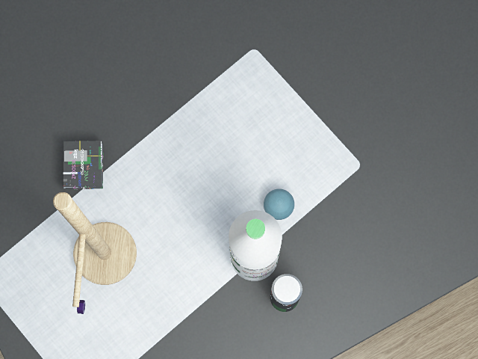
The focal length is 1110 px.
Depth of the ball from the viewer? Reply in plain English.
Answer: Its depth is about 2.0m.
Of the bottle and the box, which sits deeper in the scene? Reply in plain English.
Answer: The box lies farther out.
How far apart, point to point, are the box at pixel [83, 164] and the bottle at pixel [255, 244]? Reply in plain English.
Answer: It's about 0.4m.
The can — depth? Reply in plain English.
Answer: That's 1.9m.
narrower than 0.1m, the box?
Answer: Yes.
